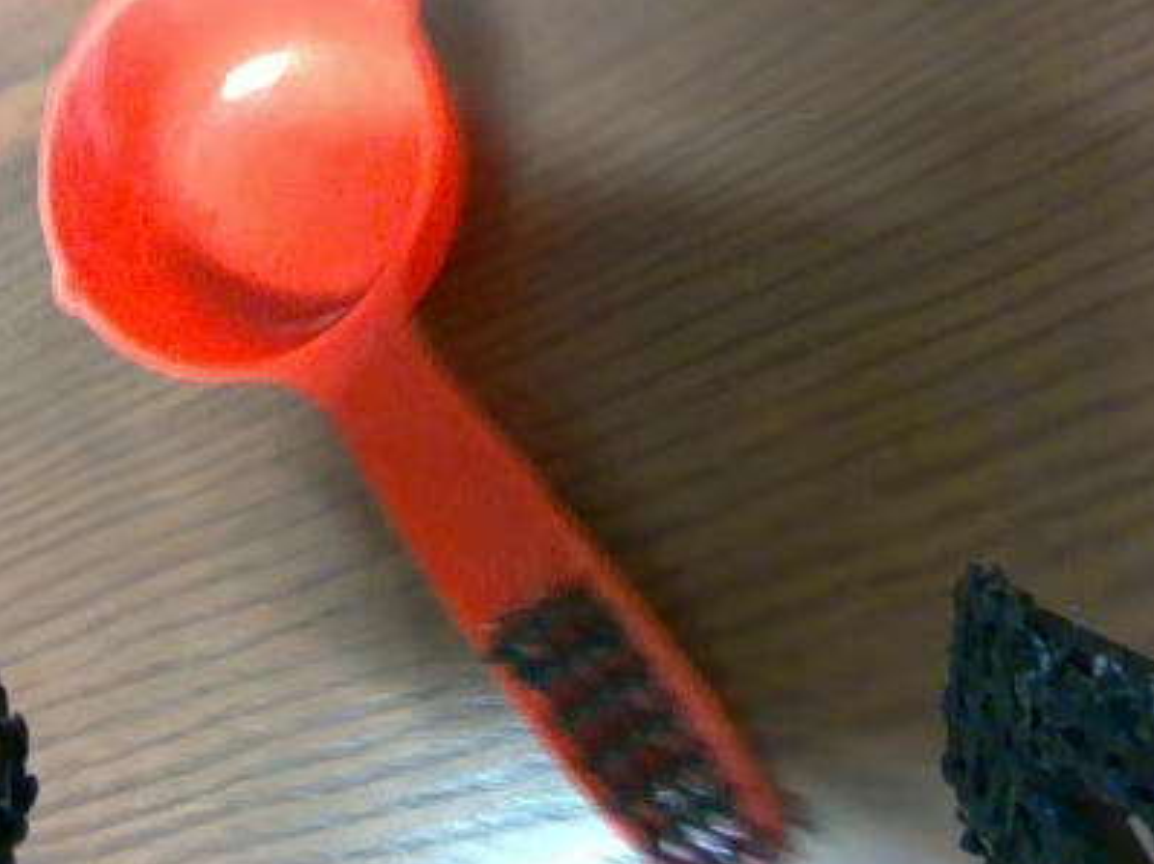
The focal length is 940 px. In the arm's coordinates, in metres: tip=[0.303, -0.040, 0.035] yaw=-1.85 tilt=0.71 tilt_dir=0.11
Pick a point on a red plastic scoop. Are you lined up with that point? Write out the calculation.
Red plastic scoop: pixel (256, 146)
Where the gripper would land if it went straight down: (528, 684)
Offset right in the picture ~ -0.049 m
Offset up in the picture ~ 0.088 m
Picture right, in the arm's axes = (cos(yaw), sin(yaw)) = (cos(-1.85), sin(-1.85)) = (-0.276, -0.961)
Picture up, in the arm's axes = (-sin(yaw), cos(yaw)) = (0.961, -0.276)
Move = offset right * picture right + offset up * picture up = -0.049 * (-0.276, -0.961) + 0.088 * (0.961, -0.276) = (0.098, 0.023) m
Target = tip + move = (0.303, -0.040) + (0.098, 0.023) = (0.401, -0.017) m
Distance to move = sqrt(0.098**2 + 0.023**2) = 0.101 m
Lined up (within 0.02 m)? 0.101 >= 0.02, so no
